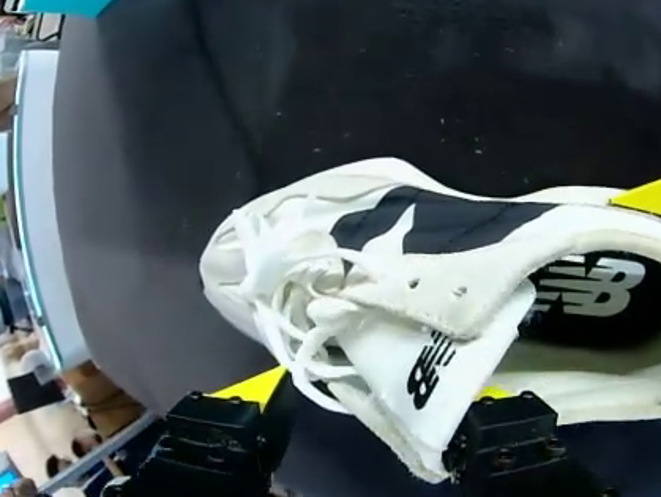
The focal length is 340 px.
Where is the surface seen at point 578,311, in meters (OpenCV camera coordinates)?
(0.112, 0.030, 0.120)

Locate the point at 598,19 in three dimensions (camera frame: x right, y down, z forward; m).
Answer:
(0.144, -0.128, 0.105)

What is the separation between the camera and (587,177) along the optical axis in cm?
13.6

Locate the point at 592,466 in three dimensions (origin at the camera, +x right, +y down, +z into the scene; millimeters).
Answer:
(202, 178, 160)

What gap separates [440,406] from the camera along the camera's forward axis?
78 millimetres

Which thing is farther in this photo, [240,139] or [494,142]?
[240,139]

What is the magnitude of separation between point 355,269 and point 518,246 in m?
0.056

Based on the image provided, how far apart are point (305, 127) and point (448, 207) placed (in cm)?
12.7

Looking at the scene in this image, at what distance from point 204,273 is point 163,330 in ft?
0.709

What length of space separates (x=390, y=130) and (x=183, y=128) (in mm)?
187

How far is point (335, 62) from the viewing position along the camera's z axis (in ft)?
0.614

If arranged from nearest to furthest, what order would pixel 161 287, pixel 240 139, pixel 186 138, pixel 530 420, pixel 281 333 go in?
pixel 530 420
pixel 281 333
pixel 240 139
pixel 186 138
pixel 161 287

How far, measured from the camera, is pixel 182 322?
13.03 inches

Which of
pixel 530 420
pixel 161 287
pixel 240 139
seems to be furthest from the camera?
pixel 161 287

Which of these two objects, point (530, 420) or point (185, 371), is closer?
point (530, 420)

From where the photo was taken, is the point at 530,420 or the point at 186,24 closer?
the point at 530,420

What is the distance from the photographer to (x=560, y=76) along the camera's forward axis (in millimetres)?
129

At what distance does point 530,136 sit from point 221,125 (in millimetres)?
217

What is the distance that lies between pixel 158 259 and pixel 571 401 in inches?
14.29

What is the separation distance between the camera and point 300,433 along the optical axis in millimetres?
287

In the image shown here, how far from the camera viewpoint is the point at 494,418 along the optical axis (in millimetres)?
71

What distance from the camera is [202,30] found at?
0.756 feet

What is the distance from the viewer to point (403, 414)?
0.085 metres
